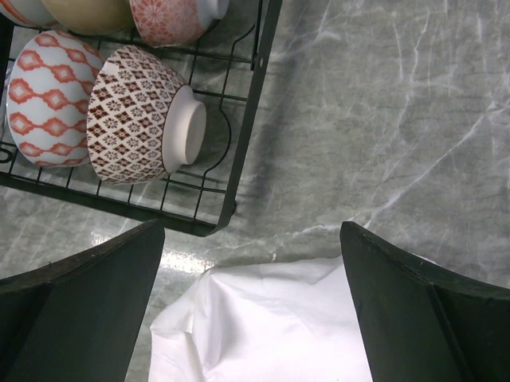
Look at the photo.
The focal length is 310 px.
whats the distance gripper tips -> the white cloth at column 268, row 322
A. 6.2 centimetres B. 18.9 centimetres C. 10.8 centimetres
B. 18.9 centimetres
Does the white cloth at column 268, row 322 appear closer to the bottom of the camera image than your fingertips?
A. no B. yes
B. yes
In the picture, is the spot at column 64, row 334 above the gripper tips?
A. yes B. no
B. no
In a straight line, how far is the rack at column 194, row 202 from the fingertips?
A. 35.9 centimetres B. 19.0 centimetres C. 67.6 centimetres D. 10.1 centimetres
B. 19.0 centimetres
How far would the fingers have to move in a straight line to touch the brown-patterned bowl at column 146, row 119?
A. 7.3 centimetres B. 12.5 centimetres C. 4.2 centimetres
B. 12.5 centimetres
